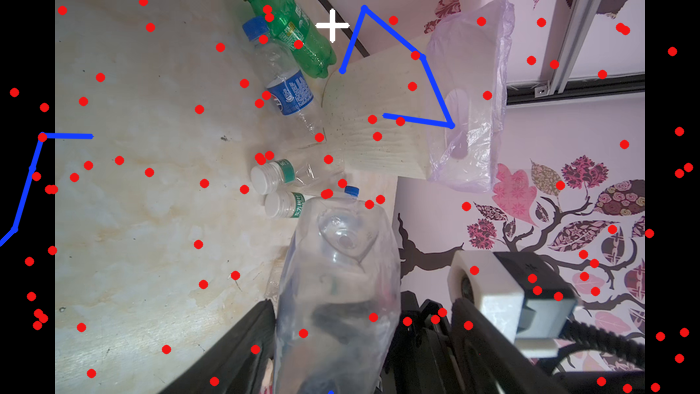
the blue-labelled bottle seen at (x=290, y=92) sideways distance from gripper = 9.8 cm to the left
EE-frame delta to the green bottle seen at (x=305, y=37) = 7.8 cm to the left, 12.8 cm up, 32.3 cm forward
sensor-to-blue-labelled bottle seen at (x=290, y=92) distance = 31.5 cm
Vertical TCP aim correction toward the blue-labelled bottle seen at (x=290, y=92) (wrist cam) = Up
